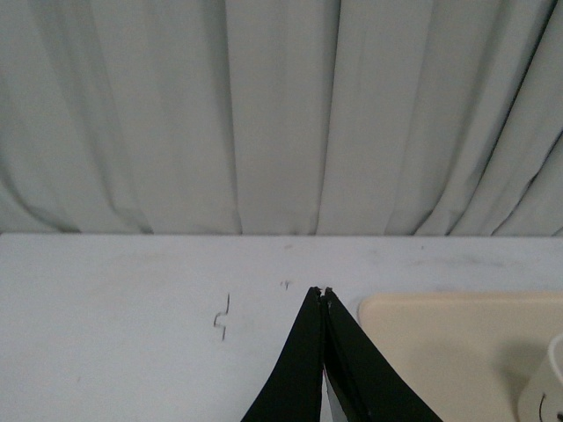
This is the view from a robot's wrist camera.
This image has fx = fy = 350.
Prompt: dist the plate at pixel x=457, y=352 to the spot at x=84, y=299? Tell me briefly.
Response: Roughly 46.5 centimetres.

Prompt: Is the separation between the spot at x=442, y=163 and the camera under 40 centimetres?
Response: no

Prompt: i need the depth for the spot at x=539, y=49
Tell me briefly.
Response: Looks like 38.4 centimetres.

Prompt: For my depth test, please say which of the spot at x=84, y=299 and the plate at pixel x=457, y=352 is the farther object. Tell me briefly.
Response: The spot at x=84, y=299, by depth.

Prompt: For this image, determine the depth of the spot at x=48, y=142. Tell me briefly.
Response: Roughly 44.9 centimetres from the viewpoint.

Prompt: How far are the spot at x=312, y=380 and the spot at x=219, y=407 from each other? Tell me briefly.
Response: About 32.1 centimetres apart.

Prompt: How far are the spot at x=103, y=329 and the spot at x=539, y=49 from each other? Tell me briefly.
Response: Just about 59.4 centimetres.

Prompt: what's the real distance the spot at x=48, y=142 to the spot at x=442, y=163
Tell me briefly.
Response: About 52.5 centimetres apart.

